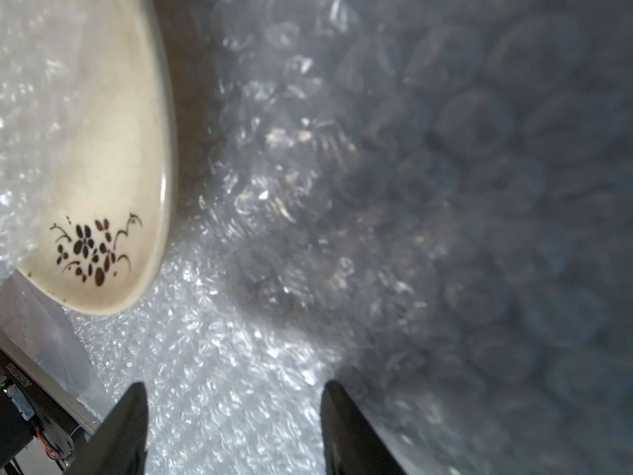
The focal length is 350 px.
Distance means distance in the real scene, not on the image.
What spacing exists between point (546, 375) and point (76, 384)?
276 millimetres

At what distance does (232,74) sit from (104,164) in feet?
0.178

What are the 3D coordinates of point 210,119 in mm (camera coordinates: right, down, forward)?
(-27, -28, 84)

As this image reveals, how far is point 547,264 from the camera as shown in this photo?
72 millimetres

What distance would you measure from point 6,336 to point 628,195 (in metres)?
0.413

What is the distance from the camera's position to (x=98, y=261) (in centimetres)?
11.2

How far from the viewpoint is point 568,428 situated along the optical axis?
8.5cm

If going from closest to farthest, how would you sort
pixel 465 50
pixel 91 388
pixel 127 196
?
pixel 465 50 → pixel 127 196 → pixel 91 388

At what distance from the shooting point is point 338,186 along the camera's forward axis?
8.0 centimetres

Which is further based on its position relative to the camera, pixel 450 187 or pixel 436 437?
pixel 436 437

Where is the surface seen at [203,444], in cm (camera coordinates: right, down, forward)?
(-5.6, 9.3, 16.8)

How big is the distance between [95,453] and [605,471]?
10.0cm

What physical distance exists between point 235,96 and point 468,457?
3.88 inches

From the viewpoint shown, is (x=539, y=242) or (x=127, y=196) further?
(x=127, y=196)

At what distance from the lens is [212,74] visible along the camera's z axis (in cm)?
7.7

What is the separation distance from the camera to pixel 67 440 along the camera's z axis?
0.274 meters

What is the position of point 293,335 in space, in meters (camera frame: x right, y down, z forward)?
(-0.008, 0.027, 0.107)

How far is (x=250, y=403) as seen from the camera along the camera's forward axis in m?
0.134

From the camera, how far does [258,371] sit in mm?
123

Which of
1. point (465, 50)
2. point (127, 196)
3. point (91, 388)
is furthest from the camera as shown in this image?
point (91, 388)

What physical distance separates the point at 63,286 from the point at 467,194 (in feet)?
0.437

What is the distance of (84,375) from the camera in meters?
0.214
